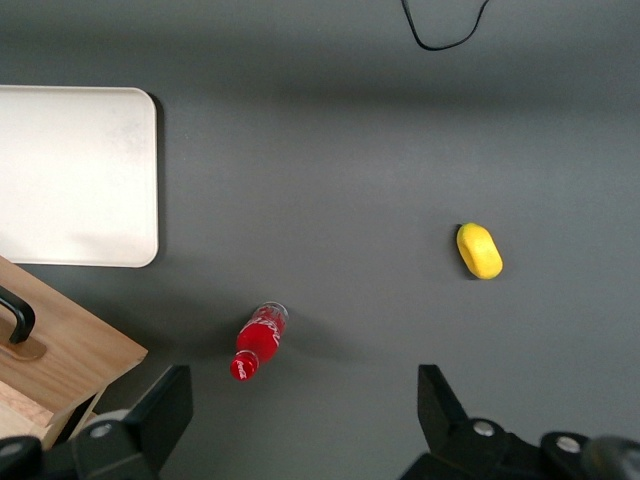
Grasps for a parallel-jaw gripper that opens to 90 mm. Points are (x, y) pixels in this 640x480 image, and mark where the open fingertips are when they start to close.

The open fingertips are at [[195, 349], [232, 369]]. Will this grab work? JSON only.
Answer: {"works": false, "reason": "finger_hits_object"}

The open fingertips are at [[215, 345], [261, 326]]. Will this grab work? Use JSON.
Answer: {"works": false, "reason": "misses"}

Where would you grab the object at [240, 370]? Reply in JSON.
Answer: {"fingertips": [[229, 348], [267, 368]]}

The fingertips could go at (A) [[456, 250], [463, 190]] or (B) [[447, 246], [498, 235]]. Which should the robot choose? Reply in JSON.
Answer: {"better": "B", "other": "slips"}

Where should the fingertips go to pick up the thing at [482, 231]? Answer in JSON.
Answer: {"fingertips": [[475, 279], [480, 220]]}

